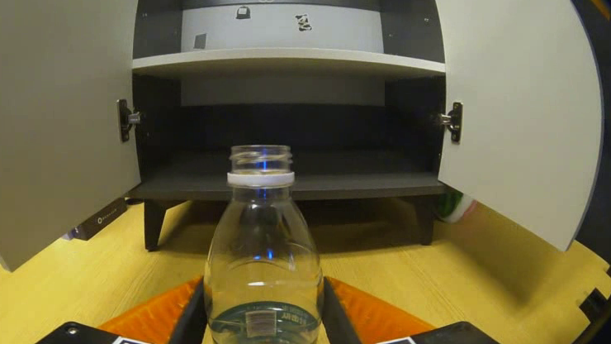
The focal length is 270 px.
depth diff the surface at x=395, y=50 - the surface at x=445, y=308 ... 24.5 centimetres.
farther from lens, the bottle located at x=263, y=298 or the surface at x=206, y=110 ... The surface at x=206, y=110.
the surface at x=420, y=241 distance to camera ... 43.7 centimetres.
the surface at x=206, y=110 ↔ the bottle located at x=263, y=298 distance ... 52.3 centimetres.
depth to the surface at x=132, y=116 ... 27.8 centimetres.
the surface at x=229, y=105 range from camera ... 54.2 centimetres.
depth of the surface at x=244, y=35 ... 52.2 centimetres.
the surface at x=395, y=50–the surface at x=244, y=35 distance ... 34.6 centimetres.
